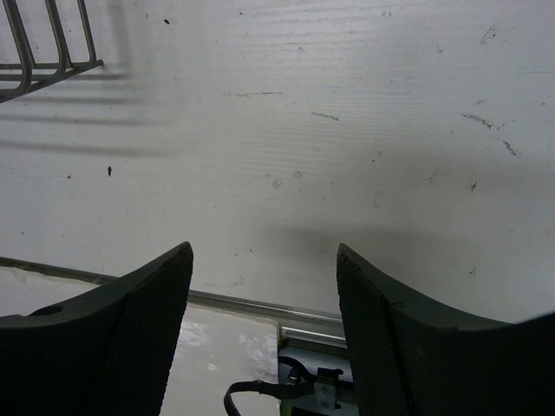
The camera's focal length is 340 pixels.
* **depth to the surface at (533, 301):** 20.3 cm
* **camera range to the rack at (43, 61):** 23.5 cm
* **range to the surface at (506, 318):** 21.3 cm
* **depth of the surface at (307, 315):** 26.0 cm
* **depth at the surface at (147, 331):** 9.8 cm
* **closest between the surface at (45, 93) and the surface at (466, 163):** The surface at (466, 163)
